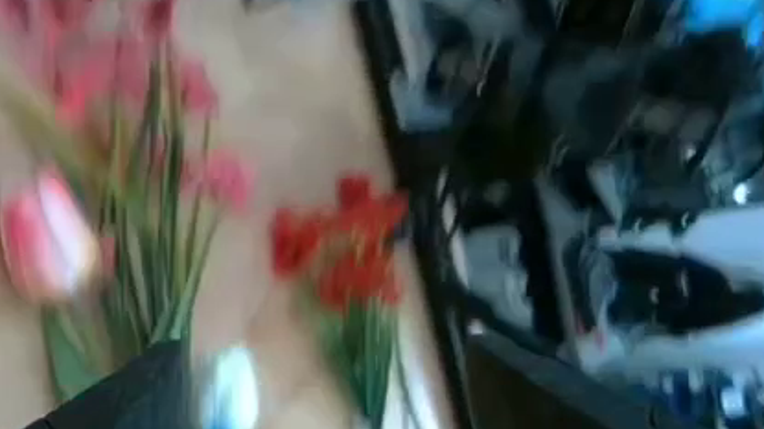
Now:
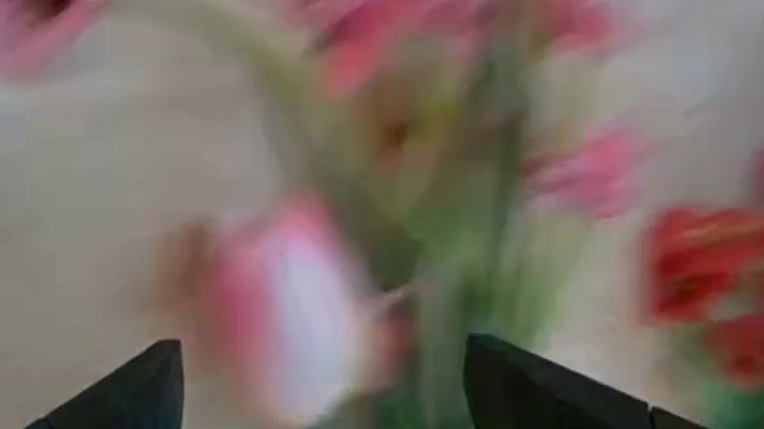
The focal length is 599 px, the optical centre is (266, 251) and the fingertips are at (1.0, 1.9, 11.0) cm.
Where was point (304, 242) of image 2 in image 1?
[58, 195]
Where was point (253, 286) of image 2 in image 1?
[33, 216]
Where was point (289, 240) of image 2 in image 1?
[51, 193]
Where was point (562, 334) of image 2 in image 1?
[213, 270]
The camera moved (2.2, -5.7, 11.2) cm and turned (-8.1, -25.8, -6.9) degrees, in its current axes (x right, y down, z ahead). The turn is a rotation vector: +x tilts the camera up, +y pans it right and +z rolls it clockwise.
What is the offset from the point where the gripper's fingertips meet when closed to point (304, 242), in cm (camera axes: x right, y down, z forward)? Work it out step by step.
Same point in image 1: (58, 195)
Lens distortion: small
Without the rotation = (58, 195) rotated by (8.1, 25.8, 6.9) degrees = (347, 103)
Disparity in y = 103 - 242 = -139 px
Pixels from centre = 103 - 251 = -148 px
Depth = (focal length * move down - pixels from centre * move ahead) / disparity = (599 * (-5.7) - (-148) * 11.2) / (-139) = (-3414.3 - (-1657.6)) / (-139) = -1756.7 / (-139) = 12.6 cm
Right of the camera = (x - centre x) * depth / focal length = (304 - 266) * 12.6 / 599 = 0.8 cm
Down from the camera = (y - centre y) * depth / focal length = (242 - 251) * 12.6 / 599 = -0.2 cm
Offset = (right, down, depth) - fingertips = (0.8, -0.2, 12.6) - (1.0, 1.9, 11.0) = (-0.2, -2.1, 1.6) cm
Between the fingers? no
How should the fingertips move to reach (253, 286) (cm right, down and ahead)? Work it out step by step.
Same point in image 1: (33, 216)
Lens distortion: small
Without the rotation = (33, 216) rotated by (8.1, 25.8, 6.9) degrees = (322, 123)
Disparity in y = 123 - 286 = -163 px
Pixels from centre = 123 - 251 = -128 px
Depth = (focal length * move down - pixels from centre * move ahead) / disparity = (599 * (-5.7) - (-128) * 11.2) / (-163) = (-3414.3 - (-1433.6)) / (-163) = -1980.7 / (-163) = 12.2 cm
Right of the camera = (x - centre x) * depth / focal length = (253 - 266) * 12.2 / 599 = -0.3 cm
Down from the camera = (y - centre y) * depth / focal length = (286 - 251) * 12.2 / 599 = 0.7 cm
Offset = (right, down, depth) - fingertips = (-0.3, 0.7, 12.2) - (1.0, 1.9, 11.0) = (-1.3, -1.2, 1.2) cm
Between the fingers? maybe
